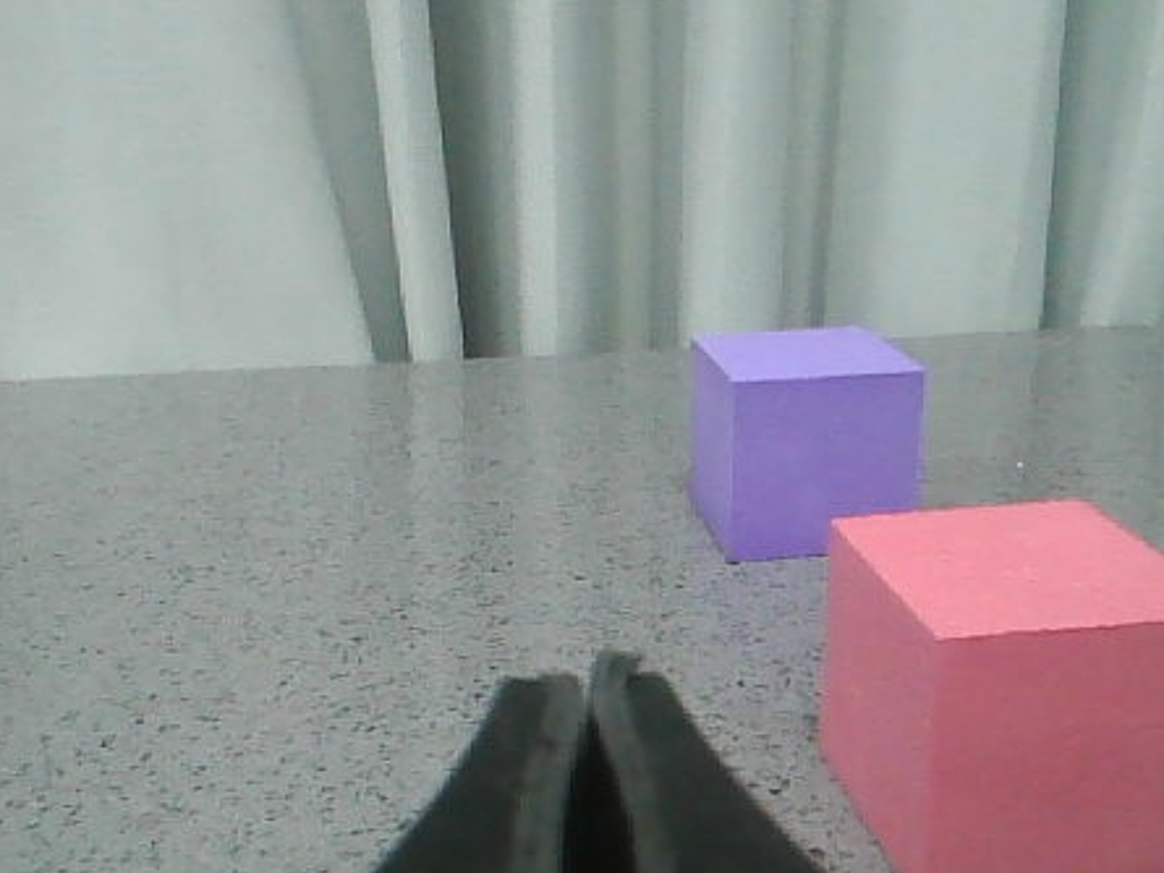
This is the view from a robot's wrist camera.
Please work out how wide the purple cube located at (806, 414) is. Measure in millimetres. 74 millimetres
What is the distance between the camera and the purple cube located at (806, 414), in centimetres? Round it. 39 centimetres
